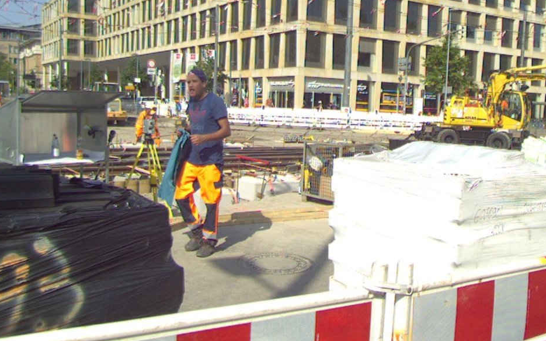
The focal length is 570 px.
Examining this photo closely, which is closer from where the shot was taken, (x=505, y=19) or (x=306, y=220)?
(x=306, y=220)

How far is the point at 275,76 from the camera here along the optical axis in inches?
1999

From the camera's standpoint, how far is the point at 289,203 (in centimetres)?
877

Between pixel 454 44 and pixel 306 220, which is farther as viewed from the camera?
pixel 454 44

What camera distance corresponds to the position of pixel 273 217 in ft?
25.2

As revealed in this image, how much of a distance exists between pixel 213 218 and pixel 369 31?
156ft

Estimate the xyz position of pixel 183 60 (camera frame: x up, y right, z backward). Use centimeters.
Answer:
(1066, -910, -5805)

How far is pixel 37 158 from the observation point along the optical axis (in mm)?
8014

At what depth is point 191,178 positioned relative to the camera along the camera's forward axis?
594cm

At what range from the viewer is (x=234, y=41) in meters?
56.7

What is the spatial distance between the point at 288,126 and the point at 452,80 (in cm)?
2018

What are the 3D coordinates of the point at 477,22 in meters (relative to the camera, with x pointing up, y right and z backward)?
(14.70, 21.11, -57.84)

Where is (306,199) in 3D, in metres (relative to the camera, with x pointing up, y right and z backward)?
(-0.44, 0.55, -9.28)

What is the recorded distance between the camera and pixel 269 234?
6.77m

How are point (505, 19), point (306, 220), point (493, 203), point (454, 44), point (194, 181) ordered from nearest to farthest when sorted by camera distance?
point (493, 203)
point (194, 181)
point (306, 220)
point (454, 44)
point (505, 19)

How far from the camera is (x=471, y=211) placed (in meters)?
2.33

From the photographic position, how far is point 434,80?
152ft

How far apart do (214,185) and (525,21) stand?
6484cm

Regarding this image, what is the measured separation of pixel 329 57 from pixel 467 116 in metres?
22.9

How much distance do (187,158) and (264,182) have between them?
20.3ft

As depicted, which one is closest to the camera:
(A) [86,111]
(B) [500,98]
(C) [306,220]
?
(C) [306,220]

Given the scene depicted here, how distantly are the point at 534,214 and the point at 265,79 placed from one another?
50.4 metres

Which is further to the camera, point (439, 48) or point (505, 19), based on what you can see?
point (505, 19)
